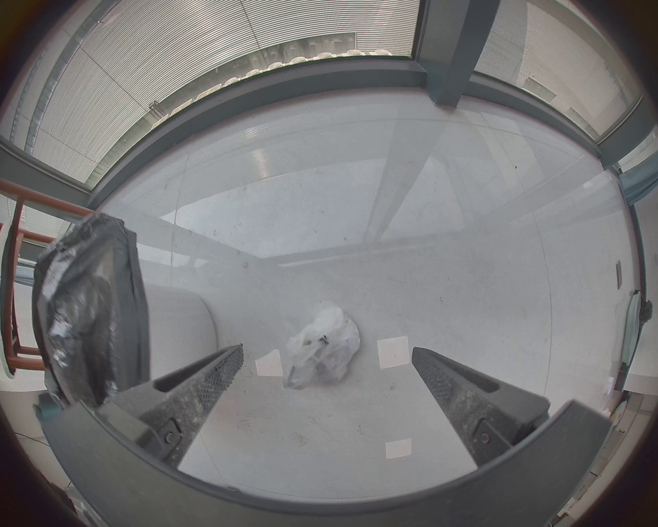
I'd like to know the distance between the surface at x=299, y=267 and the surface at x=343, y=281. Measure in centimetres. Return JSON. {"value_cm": 7.1}
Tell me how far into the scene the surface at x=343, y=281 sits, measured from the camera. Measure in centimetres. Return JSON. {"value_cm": 26.3}
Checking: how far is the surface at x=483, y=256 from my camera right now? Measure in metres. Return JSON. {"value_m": 0.241}
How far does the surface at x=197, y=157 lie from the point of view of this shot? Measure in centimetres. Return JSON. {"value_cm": 34.5}
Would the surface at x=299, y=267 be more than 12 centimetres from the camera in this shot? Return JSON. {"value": true}
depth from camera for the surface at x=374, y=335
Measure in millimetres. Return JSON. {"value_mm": 245}
